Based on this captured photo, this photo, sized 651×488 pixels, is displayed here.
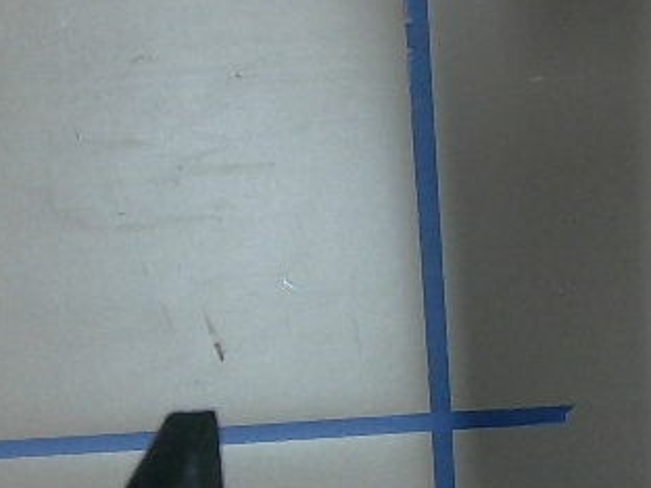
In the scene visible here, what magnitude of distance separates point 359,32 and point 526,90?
77 millimetres

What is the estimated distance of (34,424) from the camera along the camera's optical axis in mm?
497

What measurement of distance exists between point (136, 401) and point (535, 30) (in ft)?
0.845

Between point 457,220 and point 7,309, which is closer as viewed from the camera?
point 457,220

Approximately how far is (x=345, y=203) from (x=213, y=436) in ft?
0.992

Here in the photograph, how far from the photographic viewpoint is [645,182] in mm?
425

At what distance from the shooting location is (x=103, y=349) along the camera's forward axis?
479 millimetres

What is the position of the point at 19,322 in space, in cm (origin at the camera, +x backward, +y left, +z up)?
(-47.8, 14.1, -3.6)

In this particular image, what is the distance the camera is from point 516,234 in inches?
17.32

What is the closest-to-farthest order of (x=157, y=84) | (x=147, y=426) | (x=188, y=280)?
(x=157, y=84), (x=188, y=280), (x=147, y=426)

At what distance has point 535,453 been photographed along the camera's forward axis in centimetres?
47.9

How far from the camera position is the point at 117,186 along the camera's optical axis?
1.475 feet

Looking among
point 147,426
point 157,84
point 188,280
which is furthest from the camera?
point 147,426

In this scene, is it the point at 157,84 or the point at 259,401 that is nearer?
the point at 157,84

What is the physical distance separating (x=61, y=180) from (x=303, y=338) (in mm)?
131

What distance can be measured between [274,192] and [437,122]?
80 millimetres

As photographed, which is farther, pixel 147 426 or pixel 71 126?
pixel 147 426

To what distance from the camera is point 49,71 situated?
17.08 inches

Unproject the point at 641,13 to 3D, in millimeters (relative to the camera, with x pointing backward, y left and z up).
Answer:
(-399, -134, 98)

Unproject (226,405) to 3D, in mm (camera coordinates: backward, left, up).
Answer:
(-484, 47, -78)

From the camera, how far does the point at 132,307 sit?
1.542 ft

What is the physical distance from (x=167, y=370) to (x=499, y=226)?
0.565ft

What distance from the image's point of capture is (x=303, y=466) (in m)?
0.492
